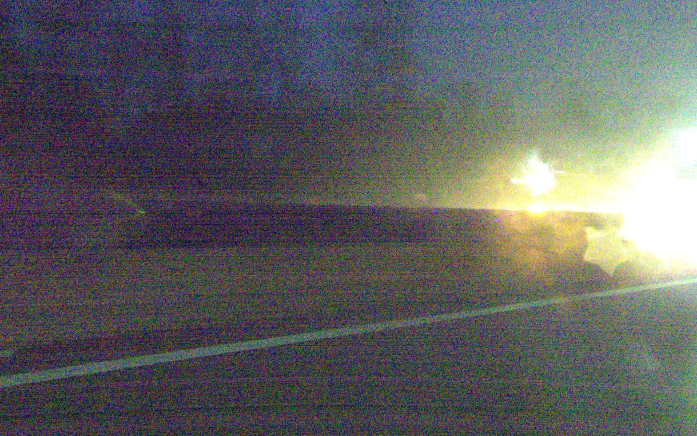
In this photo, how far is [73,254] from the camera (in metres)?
5.14

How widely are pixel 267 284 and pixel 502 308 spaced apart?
3.64 meters

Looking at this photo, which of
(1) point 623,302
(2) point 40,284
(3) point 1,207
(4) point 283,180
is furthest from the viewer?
(4) point 283,180

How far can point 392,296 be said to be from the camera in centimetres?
713

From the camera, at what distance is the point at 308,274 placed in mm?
6556

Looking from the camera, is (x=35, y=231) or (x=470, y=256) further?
(x=470, y=256)

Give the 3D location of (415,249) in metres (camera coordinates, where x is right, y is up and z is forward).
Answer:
(1.16, -0.51, 7.59)

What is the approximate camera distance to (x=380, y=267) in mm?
7212

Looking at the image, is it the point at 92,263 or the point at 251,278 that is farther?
the point at 251,278

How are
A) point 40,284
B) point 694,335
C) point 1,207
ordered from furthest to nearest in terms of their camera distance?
point 1,207
point 694,335
point 40,284

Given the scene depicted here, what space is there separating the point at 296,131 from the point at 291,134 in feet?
2.68

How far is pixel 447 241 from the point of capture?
26.4 feet

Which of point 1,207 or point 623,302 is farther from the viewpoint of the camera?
point 623,302

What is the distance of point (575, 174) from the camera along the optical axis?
3679 cm

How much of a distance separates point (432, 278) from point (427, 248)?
51 centimetres

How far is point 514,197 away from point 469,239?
2957 centimetres

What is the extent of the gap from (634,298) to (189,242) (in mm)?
7456

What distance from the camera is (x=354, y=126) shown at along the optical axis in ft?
176

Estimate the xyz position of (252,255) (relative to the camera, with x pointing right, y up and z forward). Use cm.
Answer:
(-133, -50, 610)

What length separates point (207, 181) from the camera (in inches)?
1692

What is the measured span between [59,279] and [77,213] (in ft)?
6.06

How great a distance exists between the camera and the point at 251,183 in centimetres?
4320

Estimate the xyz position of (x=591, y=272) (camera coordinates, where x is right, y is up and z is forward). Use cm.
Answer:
(559, -120, 1006)
